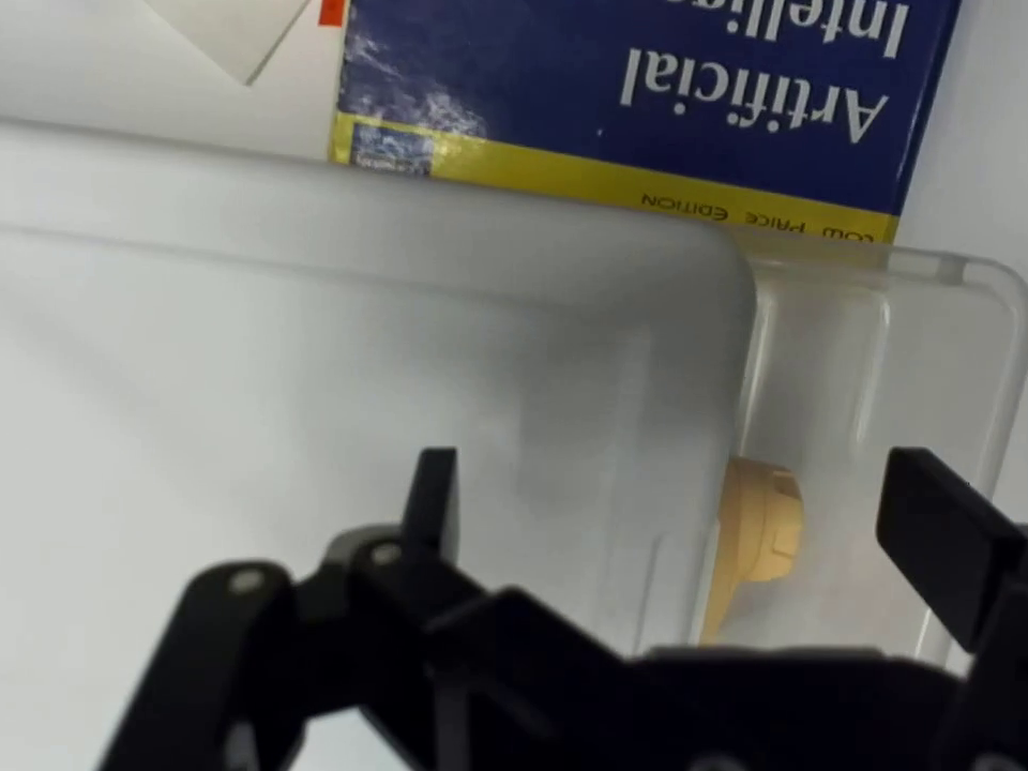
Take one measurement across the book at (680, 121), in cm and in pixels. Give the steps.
Real span ≈ 18.1 cm
Edges: (334, 121), (925, 121)
Span in the image = 925 − 334 = 591 px
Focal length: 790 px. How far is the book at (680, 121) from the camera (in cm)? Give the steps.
Depth = focal length × real span / span in the image = 790 × 18.1 / 591 = 24.2 cm
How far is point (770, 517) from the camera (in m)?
0.265
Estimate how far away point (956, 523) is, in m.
0.131
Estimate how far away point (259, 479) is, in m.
0.189
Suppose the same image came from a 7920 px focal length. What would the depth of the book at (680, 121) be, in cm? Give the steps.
Depth = focal length × real span / span in the image = 7920 × 18.1 / 591 = 242.6 cm
